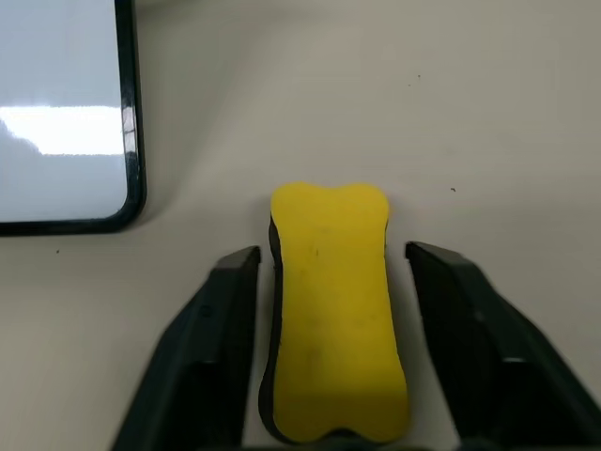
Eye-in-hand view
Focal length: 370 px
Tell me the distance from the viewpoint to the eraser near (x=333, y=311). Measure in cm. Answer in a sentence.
The camera is 9.1 centimeters from the eraser near (x=333, y=311).
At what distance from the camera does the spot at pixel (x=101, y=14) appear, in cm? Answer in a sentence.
I'd estimate 10.1 centimeters.
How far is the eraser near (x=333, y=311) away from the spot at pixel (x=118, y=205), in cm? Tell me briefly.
roughly 6.8 centimeters
